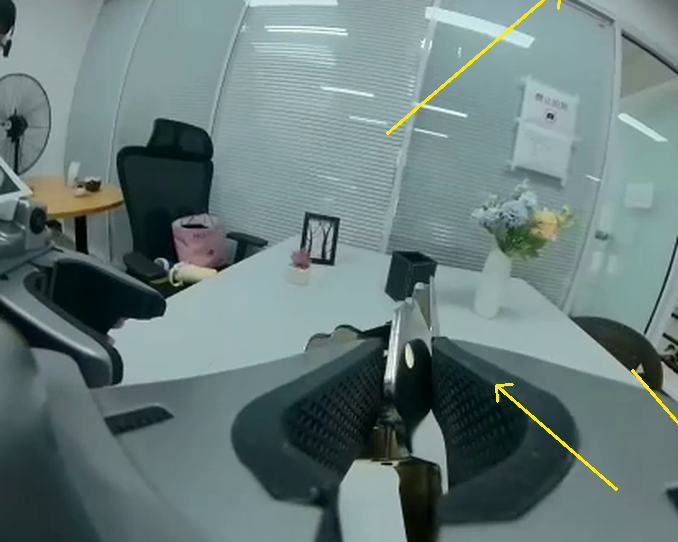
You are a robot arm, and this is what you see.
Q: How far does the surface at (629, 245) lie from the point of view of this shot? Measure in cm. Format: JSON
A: {"value_cm": 86.8}
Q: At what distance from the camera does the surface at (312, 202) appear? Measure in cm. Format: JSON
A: {"value_cm": 121.9}
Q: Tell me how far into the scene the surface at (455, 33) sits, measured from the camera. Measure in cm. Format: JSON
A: {"value_cm": 75.2}
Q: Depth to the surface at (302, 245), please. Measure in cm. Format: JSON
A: {"value_cm": 78.9}
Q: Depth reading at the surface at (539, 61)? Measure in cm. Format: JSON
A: {"value_cm": 67.0}
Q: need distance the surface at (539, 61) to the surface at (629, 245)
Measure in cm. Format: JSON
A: {"value_cm": 126.6}
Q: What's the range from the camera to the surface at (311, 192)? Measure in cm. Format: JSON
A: {"value_cm": 120.5}
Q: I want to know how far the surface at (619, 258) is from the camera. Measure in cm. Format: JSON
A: {"value_cm": 91.5}
